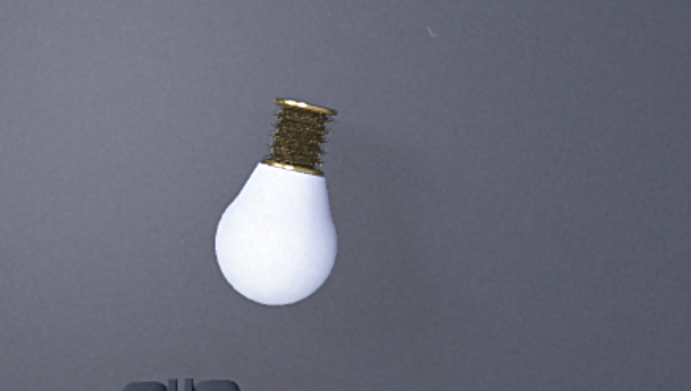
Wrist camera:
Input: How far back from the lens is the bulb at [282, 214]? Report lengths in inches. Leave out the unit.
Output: 8.2
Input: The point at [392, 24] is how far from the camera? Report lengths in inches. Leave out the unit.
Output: 9.1
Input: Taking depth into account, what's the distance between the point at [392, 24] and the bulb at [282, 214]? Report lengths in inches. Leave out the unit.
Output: 2.0
